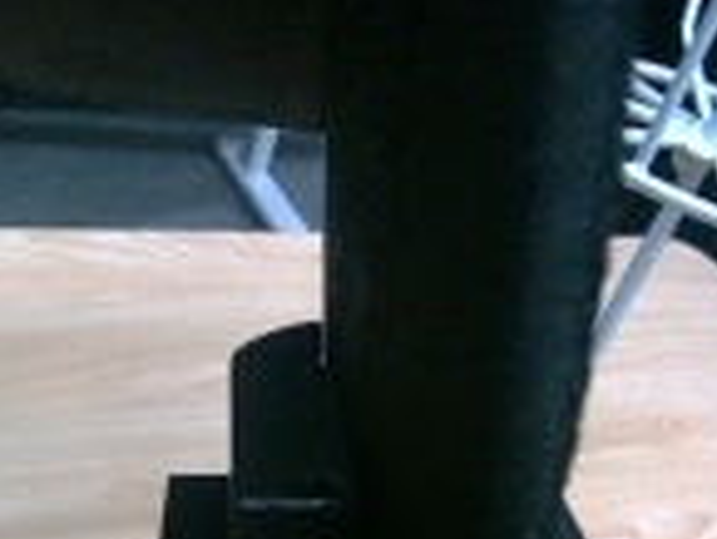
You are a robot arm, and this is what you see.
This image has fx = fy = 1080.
1. Tell me the distance between the spot at (264,521) and the spot at (615,368). (Unit: cm)
About 55.1 centimetres, straight-line.
2. Let me know the depth of the spot at (615,368). (Unit: cm)
The depth is 60.5 centimetres.
3. Which of the two, the spot at (12,195) or the spot at (249,333), is further from the camera?
The spot at (12,195) is more distant.
4. distance from camera to the spot at (264,521)? (Unit: cm)
7.5 centimetres.
5. I'd like the distance from the camera to the spot at (22,160). (Unit: cm)
Around 182.8 centimetres.
